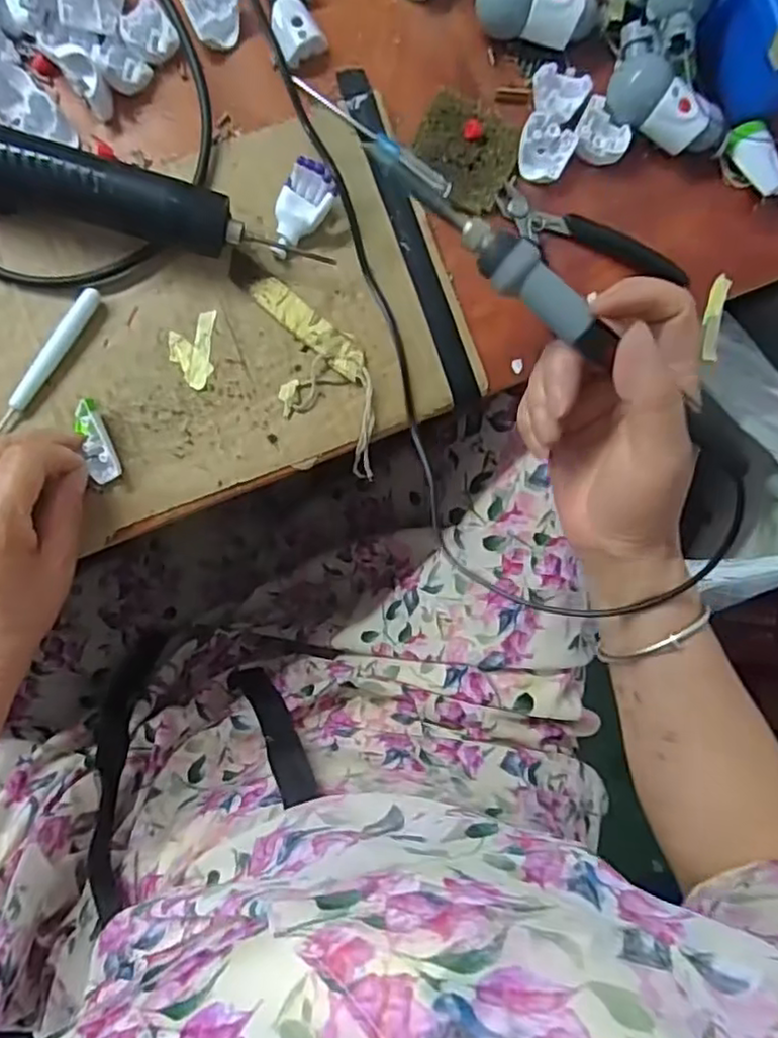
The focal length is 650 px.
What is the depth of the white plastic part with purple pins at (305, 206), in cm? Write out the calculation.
Edges: (323, 162), (283, 244)
True size ~ 5.3 cm
Size in pixels = sqrt((323 - 283)**2 + (244 - 162)**2) = 91 px
Depth = focal length * true size / size in pixels = 650 * 5.3 / 91 = 37.9 cm
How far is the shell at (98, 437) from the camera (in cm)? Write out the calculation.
Edges: (78, 402), (111, 484)
True size ~ 5.0 cm
Size in pixels = sqrt((111 - 78)**2 + (484 - 402)**2) = 88 px
Depth = focal length * true size / size in pixels = 650 * 5.0 / 88 = 36.9 cm
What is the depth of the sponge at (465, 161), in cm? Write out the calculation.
Edges: (421, 121), (514, 174)
True size ~ 6.5 cm
Size in pixels = sqrt((514 - 421)**2 + (174 - 121)**2) = 107 px
Depth = focal length * true size / size in pixels = 650 * 6.5 / 107 = 39.5 cm
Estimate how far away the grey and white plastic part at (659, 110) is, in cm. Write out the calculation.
Edges: (617, 61), (712, 152)
True size ~ 7.8 cm
Size in pixels = sqrt((712 - 617)**2 + (152 - 61)**2) = 132 px
Depth = focal length * true size / size in pixels = 650 * 7.8 / 132 = 38.4 cm
